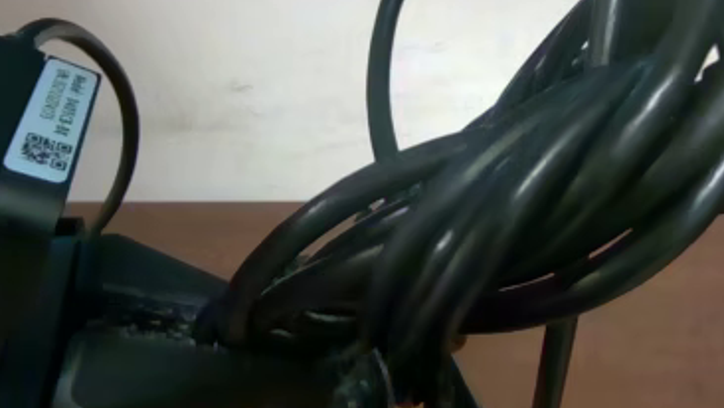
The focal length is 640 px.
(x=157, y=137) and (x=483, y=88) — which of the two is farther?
(x=157, y=137)

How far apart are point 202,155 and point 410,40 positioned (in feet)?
1.228

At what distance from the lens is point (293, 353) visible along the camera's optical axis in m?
0.159

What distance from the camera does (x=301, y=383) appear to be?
15.8 centimetres

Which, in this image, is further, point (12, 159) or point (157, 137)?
point (157, 137)

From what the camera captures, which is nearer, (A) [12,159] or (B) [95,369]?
(A) [12,159]

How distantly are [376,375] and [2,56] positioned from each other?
7.8 cm

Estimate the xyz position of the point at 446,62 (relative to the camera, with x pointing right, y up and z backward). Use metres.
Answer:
(0.094, 0.157, -0.701)

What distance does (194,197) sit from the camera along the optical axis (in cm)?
97.9

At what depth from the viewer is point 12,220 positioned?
93mm

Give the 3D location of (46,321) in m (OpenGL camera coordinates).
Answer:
(-0.066, -0.024, -0.142)

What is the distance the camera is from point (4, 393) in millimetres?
130

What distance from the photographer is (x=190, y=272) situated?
0.169 metres

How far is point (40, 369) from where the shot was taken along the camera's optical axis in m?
0.135

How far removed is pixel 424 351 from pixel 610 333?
495 millimetres

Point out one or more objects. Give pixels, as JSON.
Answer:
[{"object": "cables", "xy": [578, 197]}]

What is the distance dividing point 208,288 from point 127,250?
0.071 ft

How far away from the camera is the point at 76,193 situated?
1.078 m
